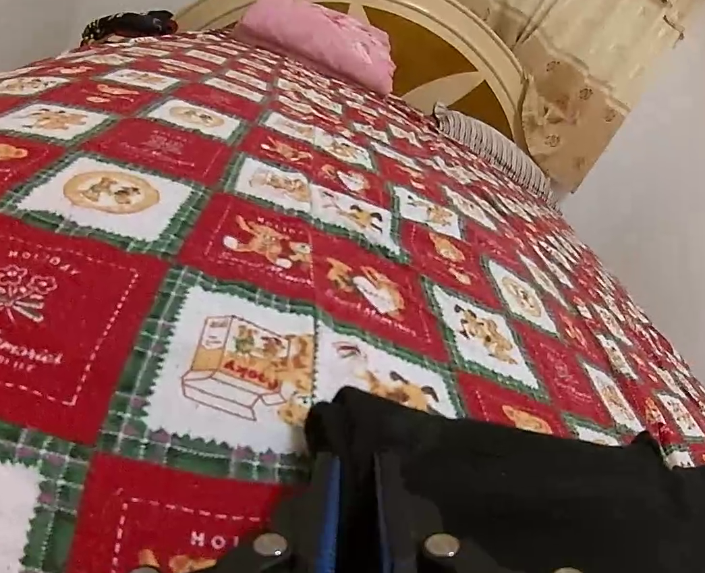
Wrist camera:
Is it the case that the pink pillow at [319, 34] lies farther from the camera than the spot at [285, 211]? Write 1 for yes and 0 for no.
1
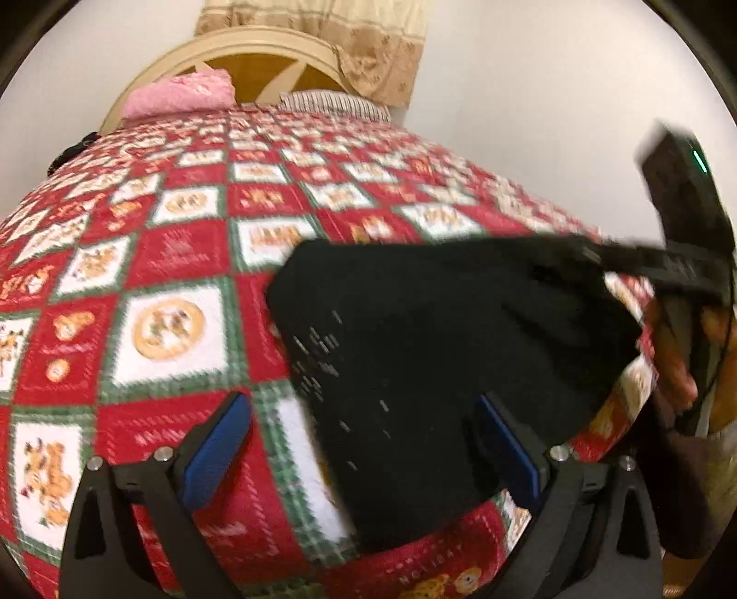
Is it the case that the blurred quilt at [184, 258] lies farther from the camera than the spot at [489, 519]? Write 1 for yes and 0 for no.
1
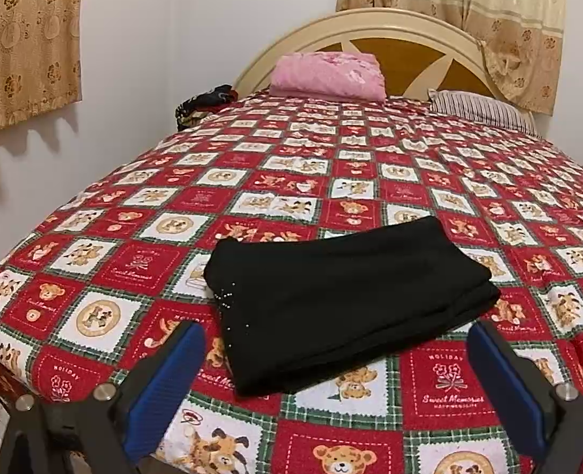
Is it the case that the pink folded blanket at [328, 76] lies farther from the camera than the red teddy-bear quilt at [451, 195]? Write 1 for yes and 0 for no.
1
